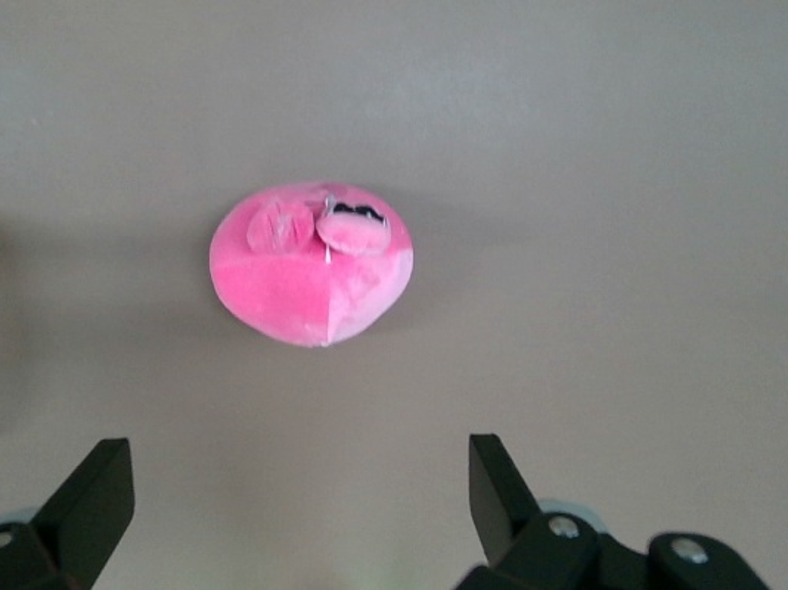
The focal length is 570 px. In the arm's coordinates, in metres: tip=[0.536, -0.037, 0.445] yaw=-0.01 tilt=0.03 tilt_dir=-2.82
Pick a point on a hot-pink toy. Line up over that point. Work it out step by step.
Hot-pink toy: pixel (312, 257)
Spot straight below the gripper: (334, 255)
Offset right in the image ~ -0.020 m
Offset up in the image ~ -0.001 m
Image right, in the arm's axes = (cos(yaw), sin(yaw)) = (cos(-0.01), sin(-0.01)) = (1.000, -0.010)
Image up, in the arm's axes = (-sin(yaw), cos(yaw)) = (0.010, 1.000)
Move = offset right * image right + offset up * image up = -0.020 * (1.000, -0.010) + (-0.001) * (0.010, 1.000) = (-0.020, -0.001) m
New position = tip + move = (0.536, -0.037) + (-0.020, -0.001) = (0.516, -0.038) m
Length of the move = sqrt((-0.020)**2 + (-0.001)**2) = 0.02002 m
Lined up before moving (within 0.02 m)? 0.02002 >= 0.02, so no
